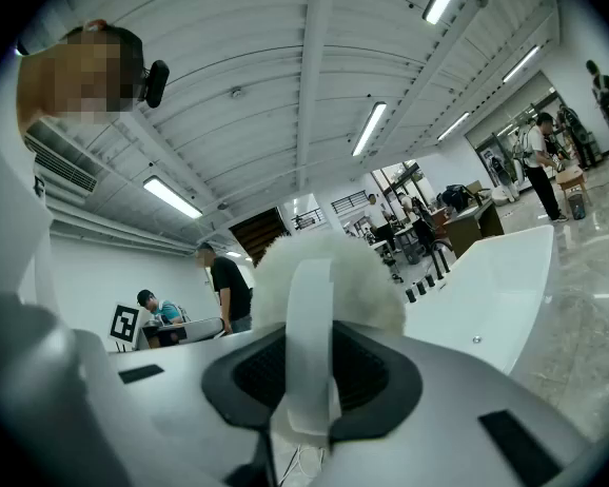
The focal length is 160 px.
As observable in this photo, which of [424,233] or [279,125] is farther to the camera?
[424,233]

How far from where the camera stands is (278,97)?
58.24 inches

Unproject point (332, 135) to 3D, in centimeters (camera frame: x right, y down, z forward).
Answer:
(46.0, -188.3, 246.2)

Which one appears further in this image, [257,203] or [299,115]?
[257,203]

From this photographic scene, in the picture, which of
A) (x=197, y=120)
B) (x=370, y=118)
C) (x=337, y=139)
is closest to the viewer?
(x=197, y=120)

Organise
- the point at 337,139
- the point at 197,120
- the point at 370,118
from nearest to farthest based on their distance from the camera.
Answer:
the point at 197,120
the point at 370,118
the point at 337,139

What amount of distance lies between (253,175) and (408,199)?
10.699 feet

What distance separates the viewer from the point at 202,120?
1.346m

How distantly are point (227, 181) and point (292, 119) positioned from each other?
1.442m

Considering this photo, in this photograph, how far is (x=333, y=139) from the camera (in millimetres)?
2584

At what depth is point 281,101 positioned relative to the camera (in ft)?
5.069

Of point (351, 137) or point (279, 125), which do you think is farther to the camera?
point (351, 137)

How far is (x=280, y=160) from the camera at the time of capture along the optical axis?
2.621 meters

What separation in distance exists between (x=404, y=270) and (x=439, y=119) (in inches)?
158.36

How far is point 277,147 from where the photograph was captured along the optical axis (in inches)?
89.57

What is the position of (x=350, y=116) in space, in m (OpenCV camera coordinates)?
(0.703, -2.050, 2.128)

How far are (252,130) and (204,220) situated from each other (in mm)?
2358

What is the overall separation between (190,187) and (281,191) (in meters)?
1.902

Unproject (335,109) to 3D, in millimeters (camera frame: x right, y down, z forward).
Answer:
(418, -1953, 1907)

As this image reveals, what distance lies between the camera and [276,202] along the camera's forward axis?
11.621 ft

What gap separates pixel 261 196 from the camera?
3484mm

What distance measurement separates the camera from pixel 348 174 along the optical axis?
12.631 ft

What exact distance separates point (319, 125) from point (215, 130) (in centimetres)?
149.2
